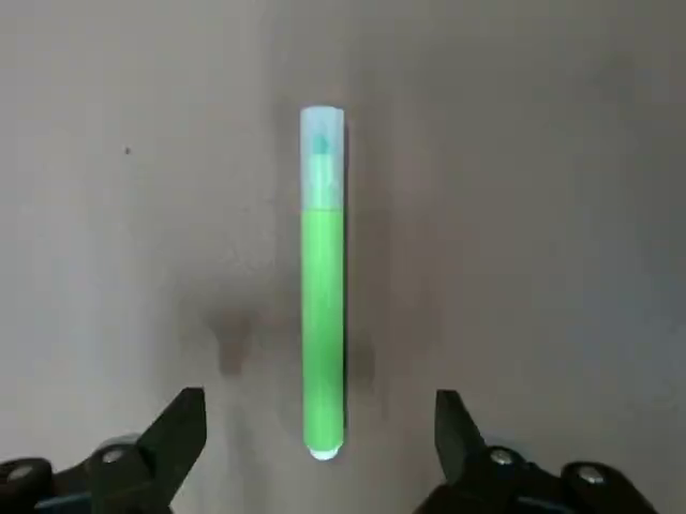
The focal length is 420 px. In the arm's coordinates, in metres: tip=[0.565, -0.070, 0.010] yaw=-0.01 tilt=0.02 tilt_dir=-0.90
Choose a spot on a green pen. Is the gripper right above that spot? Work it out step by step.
Green pen: at (323, 290)
Going straight down, the gripper lands at: (323, 393)
Offset right in the image ≈ 0.001 m
Offset up in the image ≈ 0.040 m
Image right, in the arm's axes = (cos(yaw), sin(yaw)) = (cos(-0.01), sin(-0.01)) = (1.000, -0.010)
Image up, in the arm's axes = (-sin(yaw), cos(yaw)) = (0.010, 1.000)
Move = offset right * image right + offset up * image up = 0.001 * (1.000, -0.010) + 0.040 * (0.010, 1.000) = (0.001, 0.040) m
New position = tip + move = (0.565, -0.070) + (0.001, 0.040) = (0.566, -0.030) m
Distance to move = sqrt(0.001^2 + 0.040^2) = 0.040 m
Lined up (within 0.02 m)? 0.040 >= 0.02, so no
